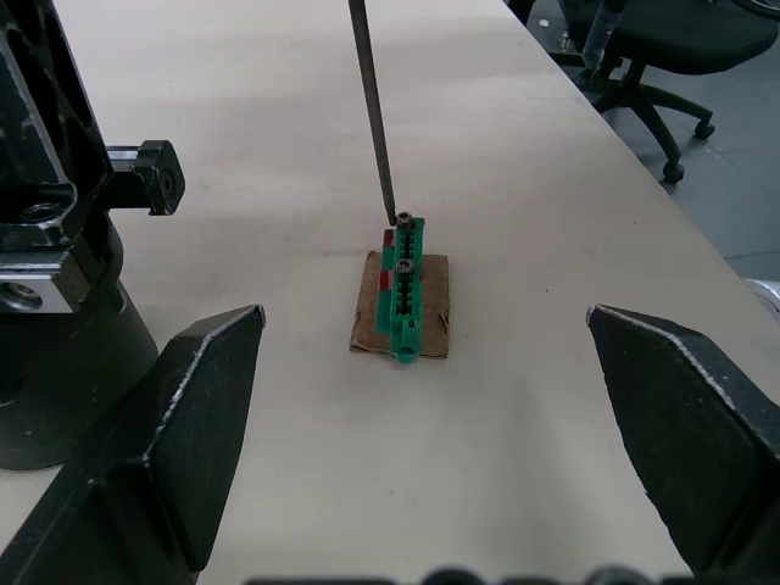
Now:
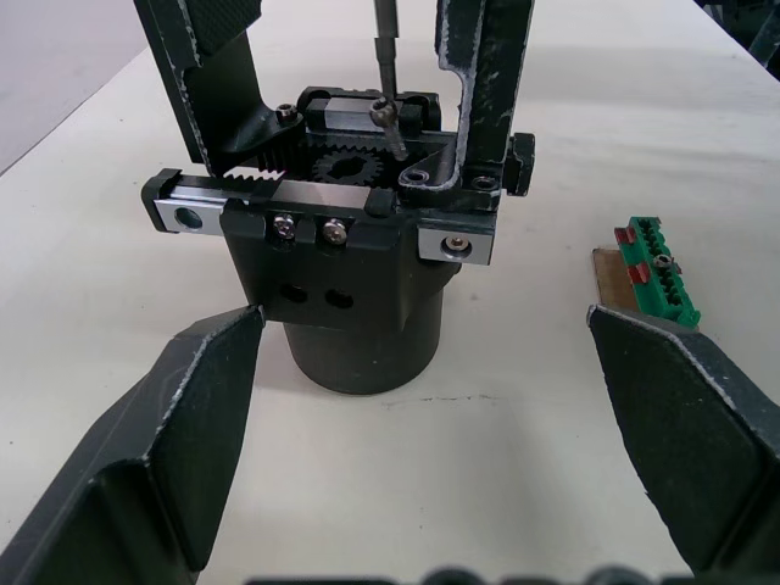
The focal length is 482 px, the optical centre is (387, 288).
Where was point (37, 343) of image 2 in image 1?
out of view
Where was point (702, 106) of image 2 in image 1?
[492, 94]
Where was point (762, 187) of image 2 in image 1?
[535, 172]
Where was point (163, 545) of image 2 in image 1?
on the gripper
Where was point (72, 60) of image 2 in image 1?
out of view
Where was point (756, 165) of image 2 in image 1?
[532, 150]
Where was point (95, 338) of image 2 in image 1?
out of view
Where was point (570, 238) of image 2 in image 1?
[331, 244]
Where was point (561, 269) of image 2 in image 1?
[313, 282]
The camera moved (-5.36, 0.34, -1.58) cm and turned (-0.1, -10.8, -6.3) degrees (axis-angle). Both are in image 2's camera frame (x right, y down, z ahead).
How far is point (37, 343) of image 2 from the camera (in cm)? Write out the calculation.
In image 1: out of view, so can't triangulate
Estimated depth ≈ 15.0 cm
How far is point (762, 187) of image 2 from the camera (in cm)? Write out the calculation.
In image 1: (535, 172)
Lens distortion: too large to triangulate
Estimated depth ≈ 18.9 cm
